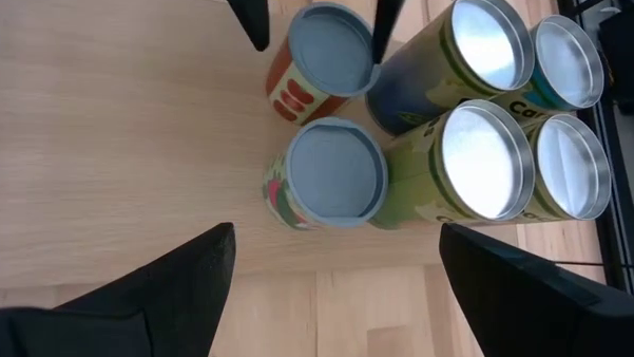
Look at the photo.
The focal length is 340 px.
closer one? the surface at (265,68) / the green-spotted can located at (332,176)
The green-spotted can located at (332,176)

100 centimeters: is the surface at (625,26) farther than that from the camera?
Yes

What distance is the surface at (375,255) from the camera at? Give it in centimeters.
25.7 centimeters

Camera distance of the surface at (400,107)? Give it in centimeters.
25.6 centimeters

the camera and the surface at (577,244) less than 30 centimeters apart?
No

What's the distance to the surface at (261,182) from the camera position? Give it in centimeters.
23.4 centimeters

